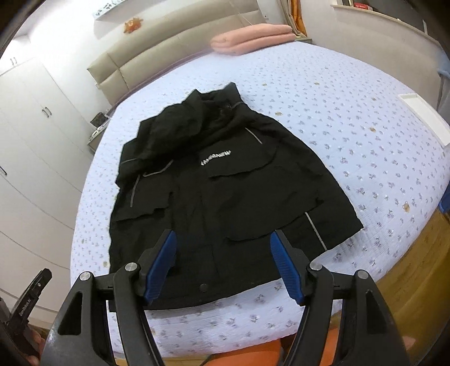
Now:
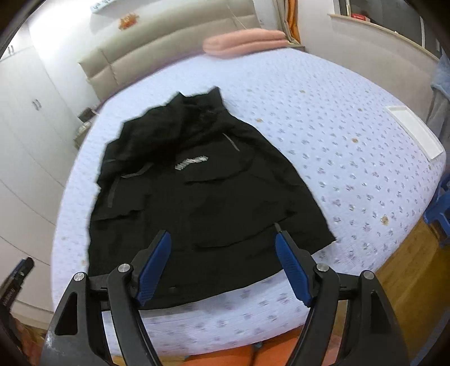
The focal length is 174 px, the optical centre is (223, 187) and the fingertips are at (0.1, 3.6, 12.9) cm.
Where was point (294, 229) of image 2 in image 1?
[322, 218]
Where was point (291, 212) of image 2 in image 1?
[320, 201]
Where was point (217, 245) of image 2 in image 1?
[248, 237]
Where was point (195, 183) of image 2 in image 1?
[221, 178]
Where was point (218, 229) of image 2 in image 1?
[249, 221]
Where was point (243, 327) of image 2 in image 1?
[275, 321]
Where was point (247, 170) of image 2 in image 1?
[272, 162]
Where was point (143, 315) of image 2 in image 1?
[171, 314]
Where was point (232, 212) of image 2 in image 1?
[261, 204]
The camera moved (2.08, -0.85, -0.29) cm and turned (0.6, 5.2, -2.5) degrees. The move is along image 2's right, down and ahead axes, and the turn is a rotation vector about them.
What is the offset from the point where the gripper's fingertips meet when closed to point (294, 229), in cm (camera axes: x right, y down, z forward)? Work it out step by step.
In image 1: (322, 218)
Lens distortion: too large to triangulate
Depth by eye ≈ 24.9 cm
Right of the camera ≈ 11.1 cm
Down from the camera ≈ 6.5 cm
Offset = (right, down, depth) - fingertips = (11.1, 6.5, 24.9) - (0.1, 3.6, 12.9) = (11.0, 2.9, 12.0) cm
Between the fingers? no
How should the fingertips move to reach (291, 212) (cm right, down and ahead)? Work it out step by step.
In image 1: (320, 201)
Lens distortion: too large to triangulate
Depth by eye ≈ 26.9 cm
Right of the camera ≈ 11.2 cm
Down from the camera ≈ 4.0 cm
Offset = (right, down, depth) - fingertips = (11.2, 4.0, 26.9) - (0.1, 3.6, 12.9) = (11.1, 0.4, 14.0) cm
Between the fingers? no
